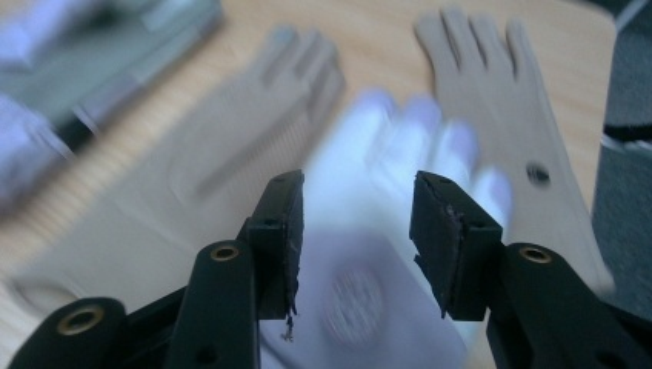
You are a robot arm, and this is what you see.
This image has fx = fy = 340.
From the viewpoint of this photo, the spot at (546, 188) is 7.9 inches away.
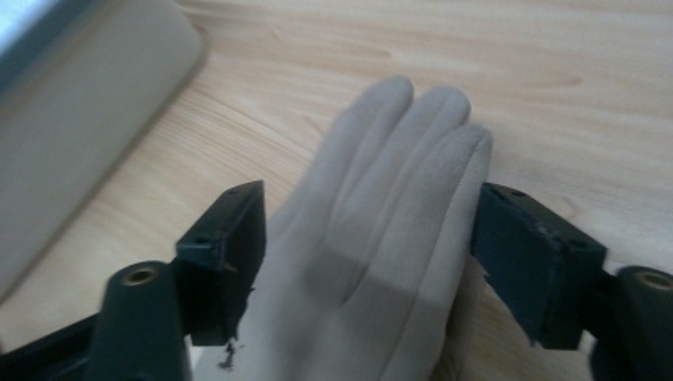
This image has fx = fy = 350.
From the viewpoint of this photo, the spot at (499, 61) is 6.9 inches away.
